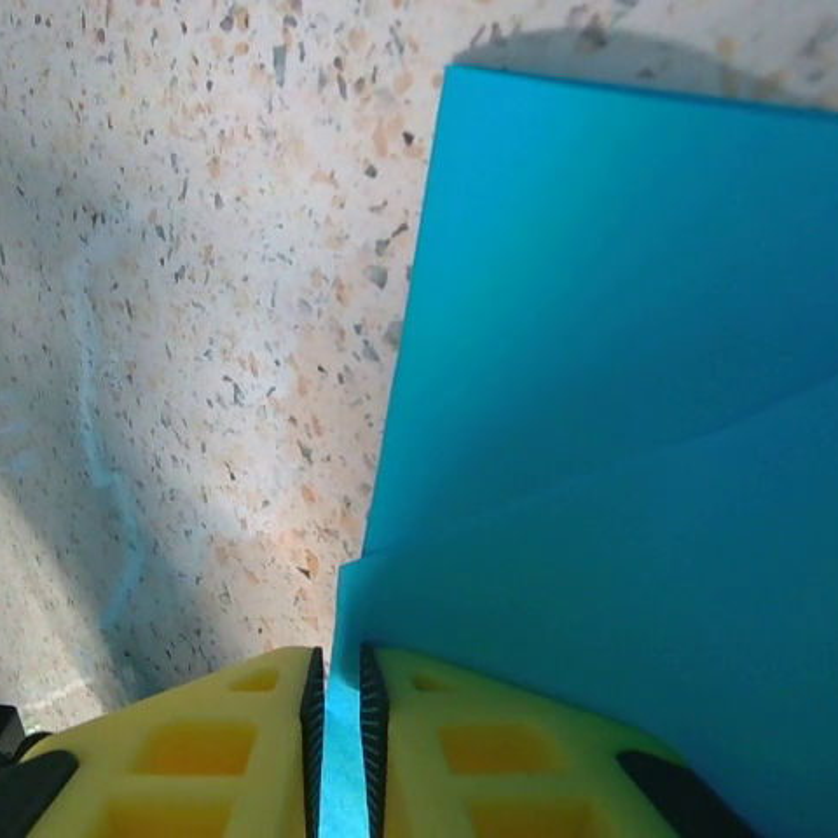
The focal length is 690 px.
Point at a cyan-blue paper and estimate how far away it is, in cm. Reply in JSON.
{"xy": [632, 507], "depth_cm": 5.9}
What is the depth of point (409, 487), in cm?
7.8
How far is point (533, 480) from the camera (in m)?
0.065
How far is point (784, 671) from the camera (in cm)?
5.3
